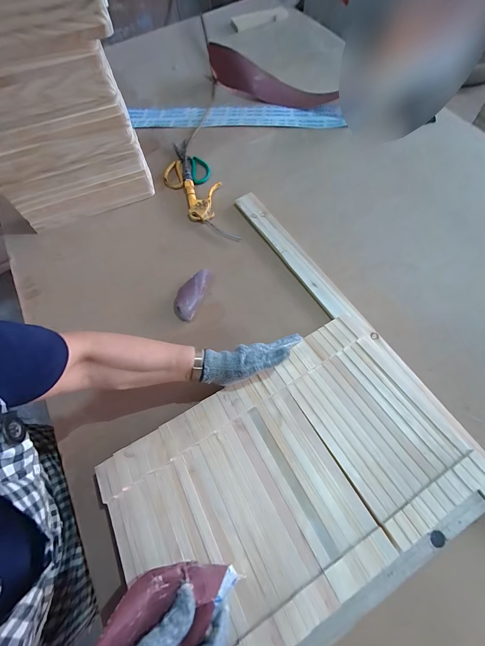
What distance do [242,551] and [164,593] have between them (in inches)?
4.22

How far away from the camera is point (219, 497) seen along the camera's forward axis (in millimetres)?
396

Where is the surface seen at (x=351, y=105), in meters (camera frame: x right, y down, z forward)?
(0.339, -0.677, 0.842)

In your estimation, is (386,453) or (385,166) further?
(385,166)

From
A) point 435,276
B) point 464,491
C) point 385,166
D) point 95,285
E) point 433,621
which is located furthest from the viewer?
point 385,166

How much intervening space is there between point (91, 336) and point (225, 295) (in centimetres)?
29.8

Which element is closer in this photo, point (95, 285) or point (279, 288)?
point (279, 288)

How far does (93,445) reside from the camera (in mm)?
475

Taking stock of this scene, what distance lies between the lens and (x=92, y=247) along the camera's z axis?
679mm

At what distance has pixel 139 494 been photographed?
396mm

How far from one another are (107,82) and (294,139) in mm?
524

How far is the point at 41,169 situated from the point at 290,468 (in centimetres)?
74.1

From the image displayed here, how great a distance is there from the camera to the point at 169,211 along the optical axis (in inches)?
28.45

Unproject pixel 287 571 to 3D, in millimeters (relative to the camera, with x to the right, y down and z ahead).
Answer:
(57, 315, 344)

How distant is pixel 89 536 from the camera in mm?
492

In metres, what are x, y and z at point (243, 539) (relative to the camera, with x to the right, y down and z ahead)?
(0.001, 0.296, 0.370)

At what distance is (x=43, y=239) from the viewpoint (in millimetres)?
660

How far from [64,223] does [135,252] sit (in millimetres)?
186

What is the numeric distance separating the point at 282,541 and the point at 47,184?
2.606 feet

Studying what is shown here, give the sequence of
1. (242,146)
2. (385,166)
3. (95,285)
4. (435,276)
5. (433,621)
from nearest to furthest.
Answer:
(433,621) < (435,276) < (95,285) < (385,166) < (242,146)

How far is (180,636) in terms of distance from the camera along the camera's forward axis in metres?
0.27

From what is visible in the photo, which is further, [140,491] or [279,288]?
[279,288]

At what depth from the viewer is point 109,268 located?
0.67m
